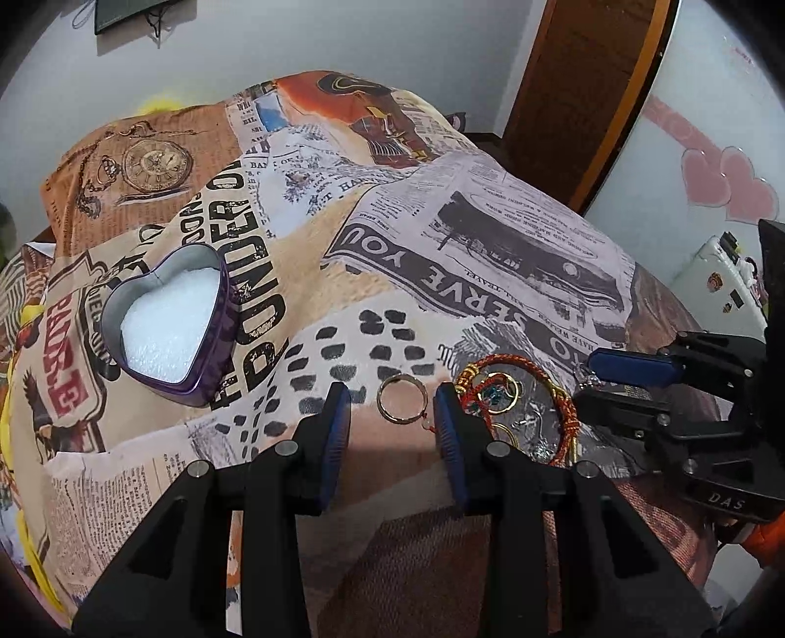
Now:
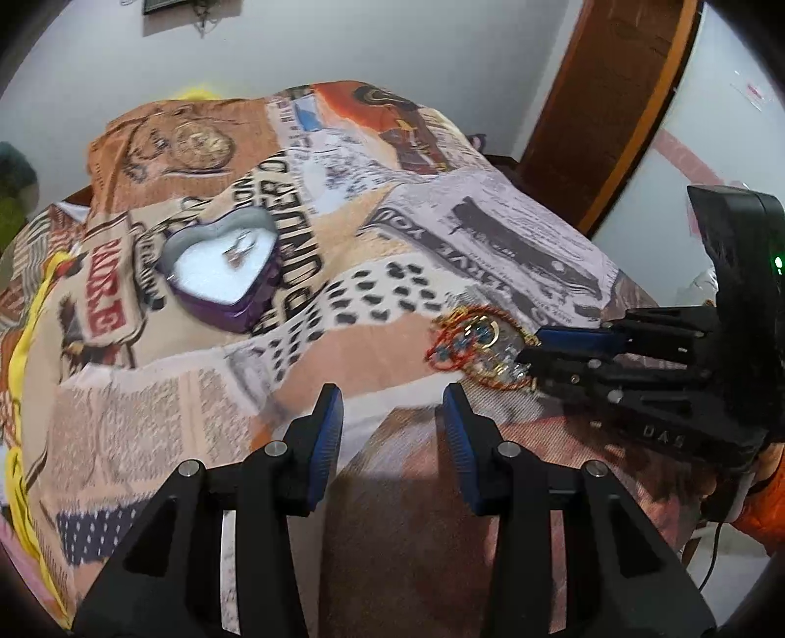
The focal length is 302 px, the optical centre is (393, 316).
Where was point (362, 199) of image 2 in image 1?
[326, 212]
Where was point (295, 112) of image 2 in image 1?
[257, 112]
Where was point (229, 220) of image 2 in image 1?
[171, 264]
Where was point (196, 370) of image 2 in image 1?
[161, 456]
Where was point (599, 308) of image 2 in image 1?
[622, 325]
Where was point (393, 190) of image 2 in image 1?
[363, 197]
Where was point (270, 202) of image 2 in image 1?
[222, 229]
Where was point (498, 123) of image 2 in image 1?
[477, 99]
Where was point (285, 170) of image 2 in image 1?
[239, 184]
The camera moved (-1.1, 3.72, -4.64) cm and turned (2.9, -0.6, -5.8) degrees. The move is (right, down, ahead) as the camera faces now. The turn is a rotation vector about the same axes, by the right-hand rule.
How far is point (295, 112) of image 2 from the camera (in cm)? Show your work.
Match in image 1: (257, 112)
Lens distortion: too large to triangulate
Depth ≈ 54.8 cm
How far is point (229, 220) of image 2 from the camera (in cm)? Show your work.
Match in image 1: (171, 264)
Lens distortion: too large to triangulate
Depth ≈ 21.0 cm
